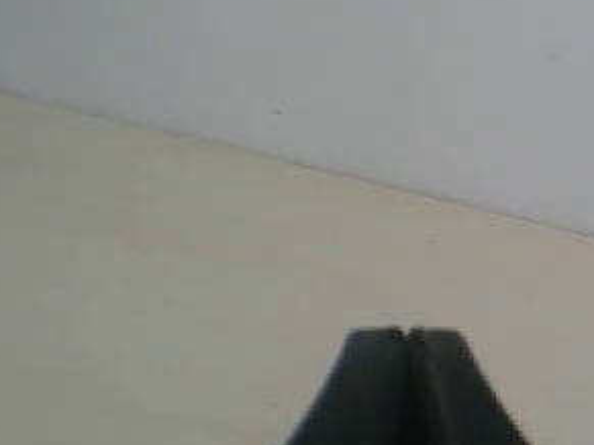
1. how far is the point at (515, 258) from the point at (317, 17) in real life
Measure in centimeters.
20.8 centimeters
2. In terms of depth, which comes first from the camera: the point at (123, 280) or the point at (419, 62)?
the point at (123, 280)
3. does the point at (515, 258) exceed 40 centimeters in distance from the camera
yep
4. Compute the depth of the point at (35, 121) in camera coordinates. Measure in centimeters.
68.5 centimeters
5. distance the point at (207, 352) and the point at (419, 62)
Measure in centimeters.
26.6 centimeters
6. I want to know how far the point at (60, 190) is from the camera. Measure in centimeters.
61.1 centimeters
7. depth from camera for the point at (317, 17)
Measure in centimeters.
65.7 centimeters
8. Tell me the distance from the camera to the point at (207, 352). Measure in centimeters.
50.5 centimeters
